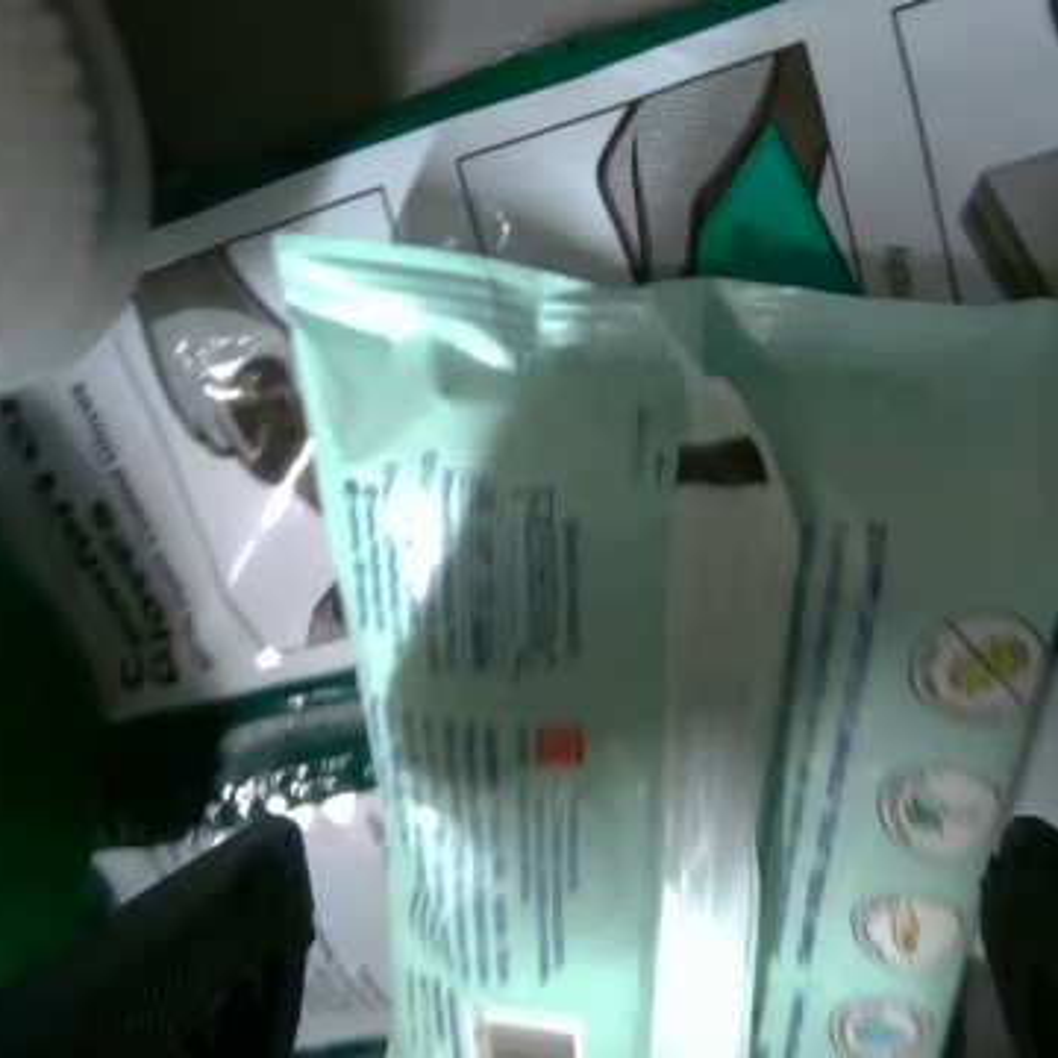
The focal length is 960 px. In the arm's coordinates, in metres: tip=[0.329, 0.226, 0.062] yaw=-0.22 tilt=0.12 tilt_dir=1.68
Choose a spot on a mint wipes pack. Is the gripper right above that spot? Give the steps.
Mint wipes pack: pixel (718, 501)
Going straight down, the gripper lands at: (638, 814)
Gap right in the image ≈ 0.007 m
Gap up in the image ≈ 0.035 m
Image right, in the arm's axes = (cos(yaw), sin(yaw)) = (cos(-0.22), sin(-0.22)) = (0.976, -0.218)
Image up, in the arm's axes = (-sin(yaw), cos(yaw)) = (0.218, 0.976)
Move = gap right × image right + gap up × image up = 0.007 × (0.976, -0.218) + 0.035 × (0.218, 0.976) = (0.014, 0.033) m
Target = tip + move = (0.329, 0.226) + (0.014, 0.033) = (0.343, 0.259) m
Distance to move = √(0.014² + 0.033²) = 0.036 m
Lined up (within 0.02 m)? 0.036 ≥ 0.02, so no
